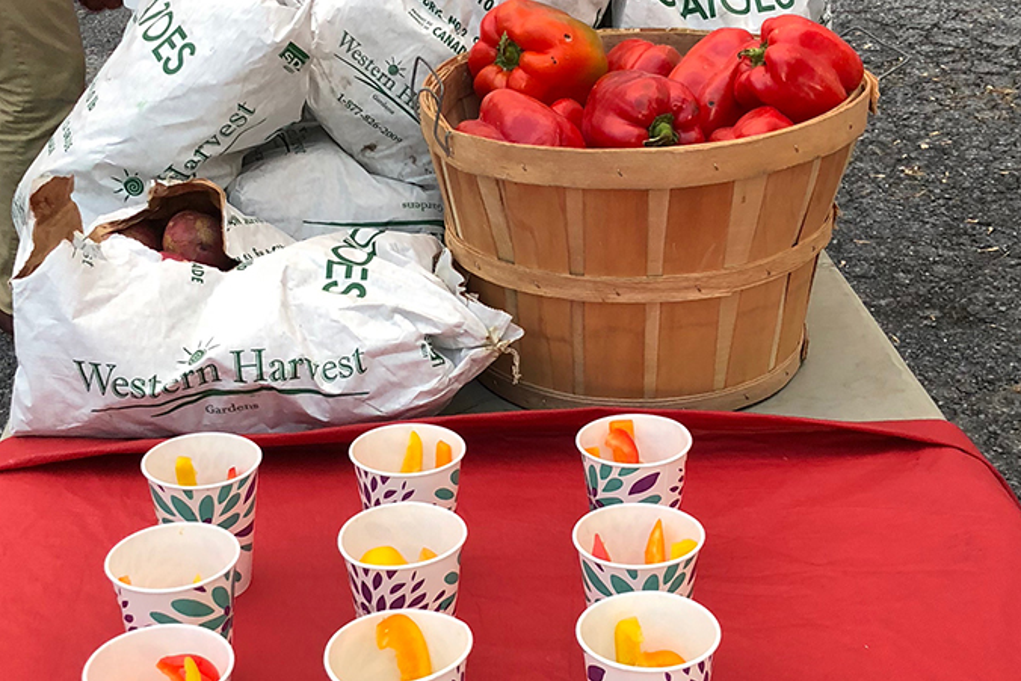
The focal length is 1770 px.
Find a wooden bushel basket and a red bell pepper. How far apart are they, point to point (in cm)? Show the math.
Wooden bushel basket: pixel (644, 248), depth ≈ 130.9 cm
Red bell pepper: pixel (535, 53), depth ≈ 142.3 cm
Offset in the image plane ≈ 18.6 cm
Depth offset = 142.3 - 130.9 = 11.4 cm
Straight-line distance = √(offset in the image plane² + depth offset²) = √(18.6² + 11.4²) = 21.8 cm
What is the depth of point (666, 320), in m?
1.35
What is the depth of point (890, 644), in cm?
105.0
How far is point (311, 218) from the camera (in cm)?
153.6
